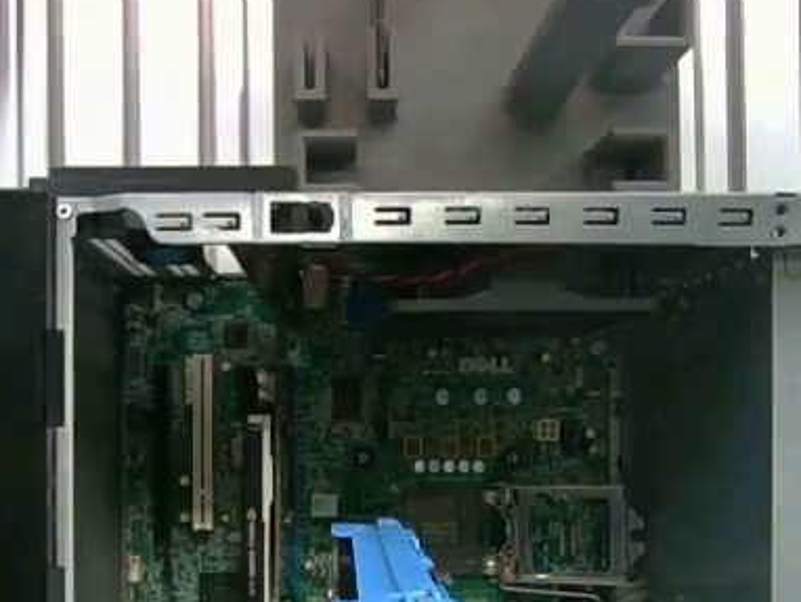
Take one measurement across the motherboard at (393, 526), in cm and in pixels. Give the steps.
True size ≈ 24.0 cm
Opposite edges: (124, 526), (617, 526)
Apparent size = 617 - 124 = 493 px
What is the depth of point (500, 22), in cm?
42.7
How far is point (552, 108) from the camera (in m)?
0.422
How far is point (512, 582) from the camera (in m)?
0.412
